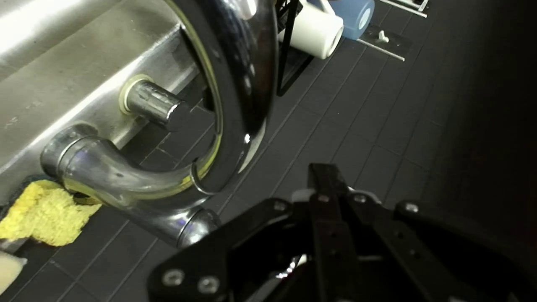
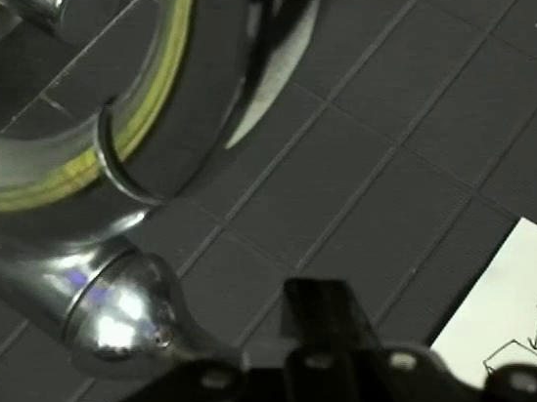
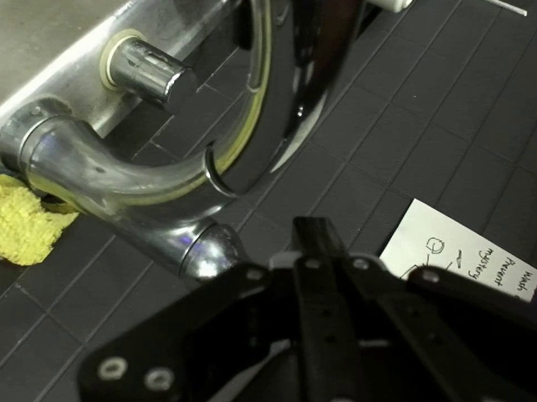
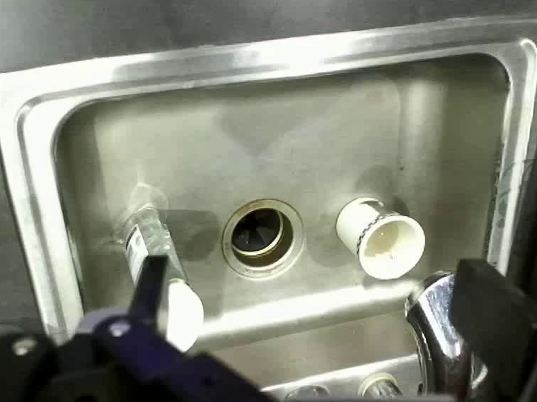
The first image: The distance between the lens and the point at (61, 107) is 12.5 inches.
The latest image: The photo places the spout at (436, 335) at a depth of 15.8 inches.
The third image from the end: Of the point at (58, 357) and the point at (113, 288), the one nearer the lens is the point at (113, 288).
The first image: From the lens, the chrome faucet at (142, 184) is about 10.5 inches away.
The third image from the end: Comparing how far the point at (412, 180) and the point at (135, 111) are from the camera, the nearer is the point at (135, 111).
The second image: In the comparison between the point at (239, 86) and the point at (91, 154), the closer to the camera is the point at (239, 86).
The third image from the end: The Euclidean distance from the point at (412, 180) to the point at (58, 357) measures 8.5 inches.
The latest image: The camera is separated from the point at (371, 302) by 29.1 inches.
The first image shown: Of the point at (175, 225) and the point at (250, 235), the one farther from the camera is the point at (175, 225).
